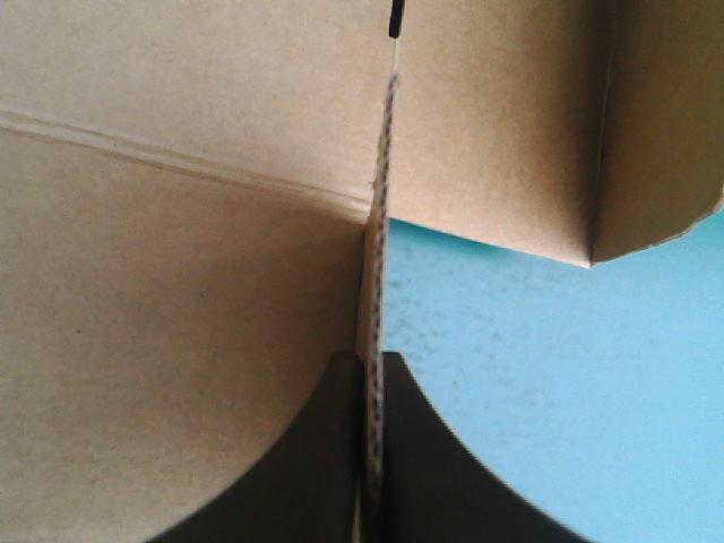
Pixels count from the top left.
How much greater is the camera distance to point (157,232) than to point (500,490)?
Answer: 9.7 centimetres.
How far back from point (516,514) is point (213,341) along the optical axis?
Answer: 10.9 centimetres.
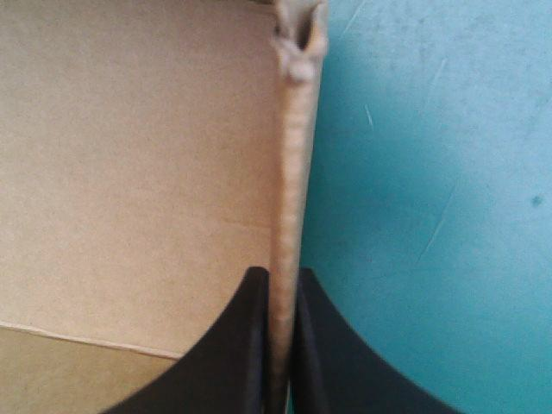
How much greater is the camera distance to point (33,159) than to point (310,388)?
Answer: 14.6 centimetres.
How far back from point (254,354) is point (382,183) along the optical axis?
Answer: 10.6 centimetres.
